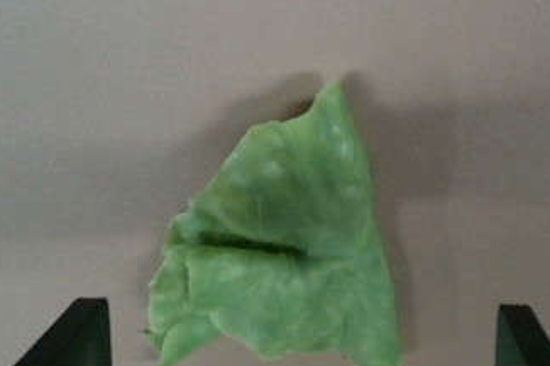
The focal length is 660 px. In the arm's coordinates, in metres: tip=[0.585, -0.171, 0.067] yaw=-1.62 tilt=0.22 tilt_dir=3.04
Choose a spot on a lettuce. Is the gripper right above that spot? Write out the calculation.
Lettuce: pixel (280, 258)
Where the gripper would land: (315, 222)
Gap right in the image ≈ -0.013 m
Gap up in the image ≈ -0.016 m
Image right, in the arm's axes = (cos(yaw), sin(yaw)) = (cos(-1.62), sin(-1.62)) = (-0.049, -0.999)
Image up, in the arm's axes = (-sin(yaw), cos(yaw)) = (0.999, -0.049)
Move = gap right × image right + gap up × image up = -0.013 × (-0.049, -0.999) + (-0.016) × (0.999, -0.049) = (-0.015, 0.014) m
Target = tip + move = (0.585, -0.171) + (-0.015, 0.014) = (0.570, -0.157) m
Distance to move = √((-0.015)² + 0.014²) = 0.021 m
Lined up (within 0.02 m)? 0.021 ≥ 0.02, so no
